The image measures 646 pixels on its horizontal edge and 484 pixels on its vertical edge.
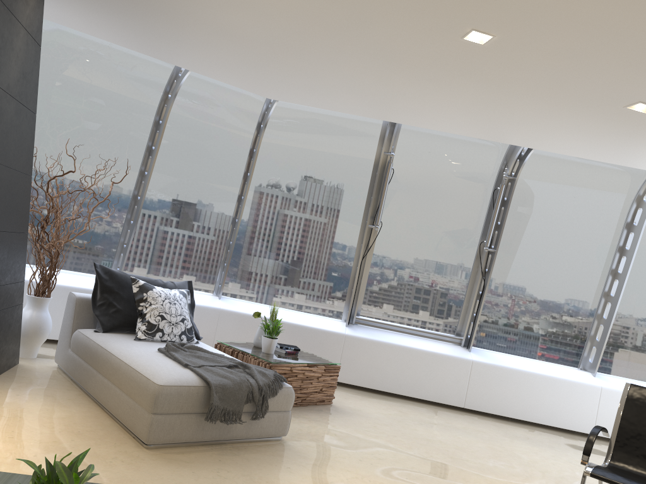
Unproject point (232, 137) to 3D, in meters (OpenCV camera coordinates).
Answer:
(-1.08, -1.24, 6.67)

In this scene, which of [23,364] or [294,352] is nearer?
[23,364]

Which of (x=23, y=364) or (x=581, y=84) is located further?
(x=23, y=364)

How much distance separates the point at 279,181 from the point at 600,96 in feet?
12.8

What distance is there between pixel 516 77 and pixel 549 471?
336 centimetres

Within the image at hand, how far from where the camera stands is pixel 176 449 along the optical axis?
144 inches

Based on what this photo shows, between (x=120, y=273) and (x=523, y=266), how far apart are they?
15.4 feet

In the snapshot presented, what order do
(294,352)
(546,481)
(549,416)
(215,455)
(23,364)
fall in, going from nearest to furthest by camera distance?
(215,455) → (546,481) → (23,364) → (294,352) → (549,416)

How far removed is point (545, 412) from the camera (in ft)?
21.7

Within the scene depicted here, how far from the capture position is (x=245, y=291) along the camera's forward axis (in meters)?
7.26

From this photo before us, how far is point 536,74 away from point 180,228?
14.7 feet

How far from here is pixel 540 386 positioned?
6.62 metres

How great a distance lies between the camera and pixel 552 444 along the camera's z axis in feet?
19.4

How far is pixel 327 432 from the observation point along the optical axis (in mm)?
4719

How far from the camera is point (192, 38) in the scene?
4363 mm

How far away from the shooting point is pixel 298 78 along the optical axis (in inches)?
189

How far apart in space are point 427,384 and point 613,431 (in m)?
2.77

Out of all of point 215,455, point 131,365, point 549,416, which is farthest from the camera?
point 549,416

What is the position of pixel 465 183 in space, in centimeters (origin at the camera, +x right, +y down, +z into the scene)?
(172, -71, 672)

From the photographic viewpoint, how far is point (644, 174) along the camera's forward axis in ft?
20.8

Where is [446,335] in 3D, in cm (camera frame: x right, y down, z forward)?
(155, 117, 700)

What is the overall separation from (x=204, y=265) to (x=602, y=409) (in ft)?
16.7
